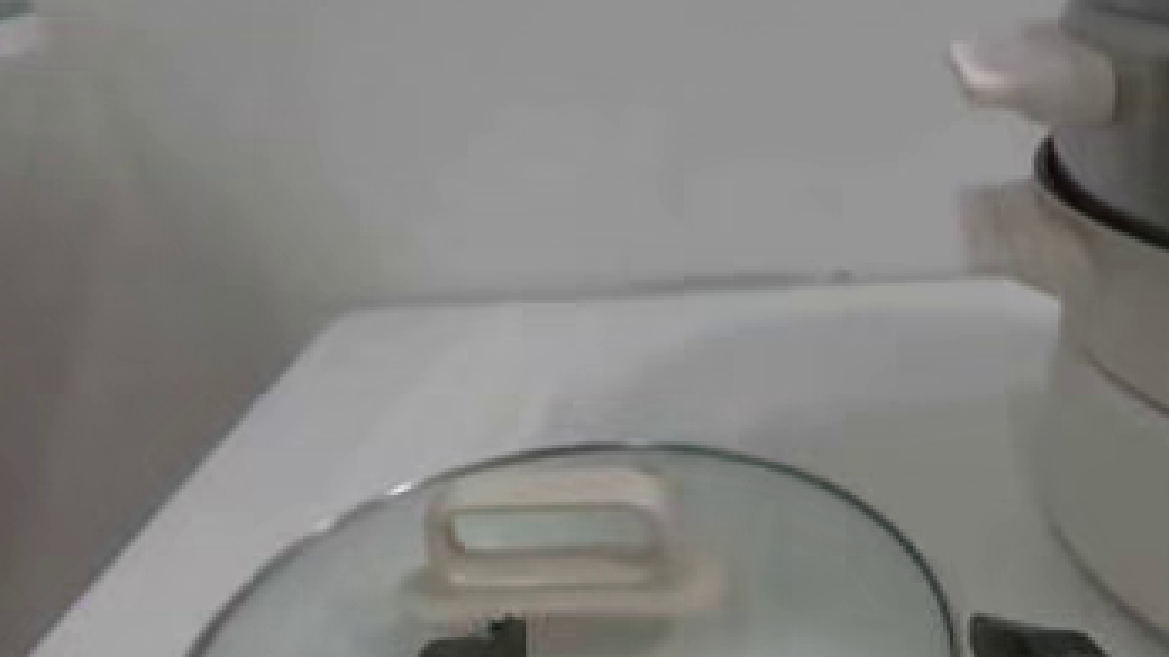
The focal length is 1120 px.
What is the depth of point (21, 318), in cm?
79.2
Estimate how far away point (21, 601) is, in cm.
89.9
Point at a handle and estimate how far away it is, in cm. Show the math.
Location: (1032, 72)
Endpoints: (955, 74), (1113, 74)
Apparent size = 1113 - 955 = 158 px
Real size ≈ 4.9 cm
Distance = focal length · real size / apparent size = 1120 · 4.9 / 158 = 34.7 cm
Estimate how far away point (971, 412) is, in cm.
56.7
